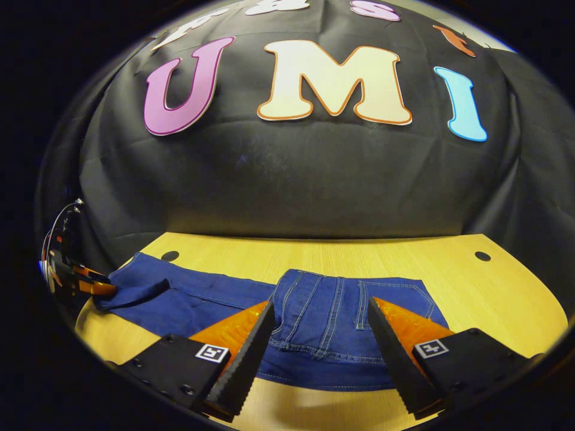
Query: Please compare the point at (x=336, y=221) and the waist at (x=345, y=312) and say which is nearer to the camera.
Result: the waist at (x=345, y=312)
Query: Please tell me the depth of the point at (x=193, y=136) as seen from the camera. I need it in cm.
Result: 37.7 centimeters
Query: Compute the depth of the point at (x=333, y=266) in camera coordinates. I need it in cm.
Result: 39.0 centimeters
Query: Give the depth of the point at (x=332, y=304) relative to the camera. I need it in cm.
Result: 24.5 centimeters
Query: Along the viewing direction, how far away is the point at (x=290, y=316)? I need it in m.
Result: 0.231 meters
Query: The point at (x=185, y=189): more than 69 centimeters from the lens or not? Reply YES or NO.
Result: NO
